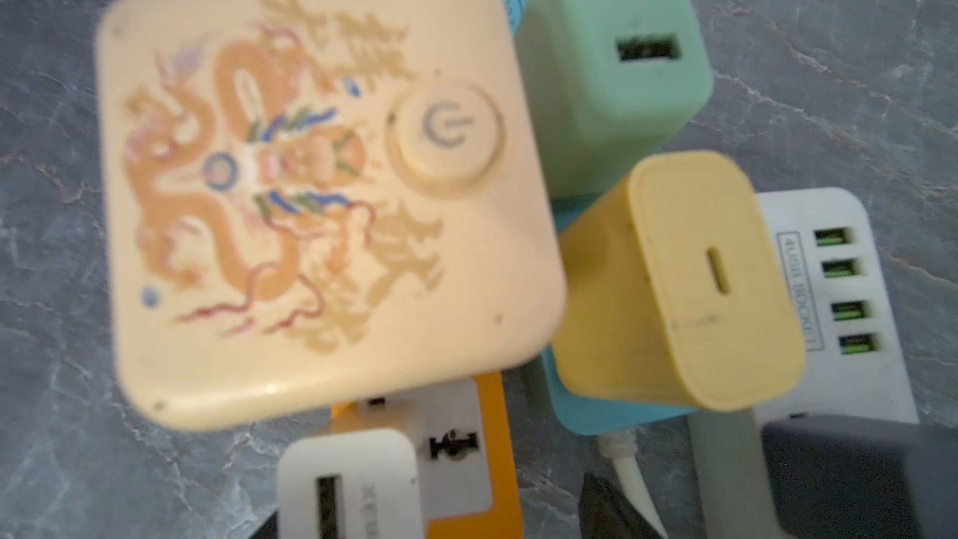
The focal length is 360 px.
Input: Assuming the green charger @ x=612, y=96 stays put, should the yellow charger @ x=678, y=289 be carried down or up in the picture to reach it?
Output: up
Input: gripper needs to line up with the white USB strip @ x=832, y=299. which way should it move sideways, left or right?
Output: right
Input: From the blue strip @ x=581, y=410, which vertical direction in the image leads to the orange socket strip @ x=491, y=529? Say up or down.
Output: down
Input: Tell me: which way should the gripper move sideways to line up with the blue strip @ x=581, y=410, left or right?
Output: right
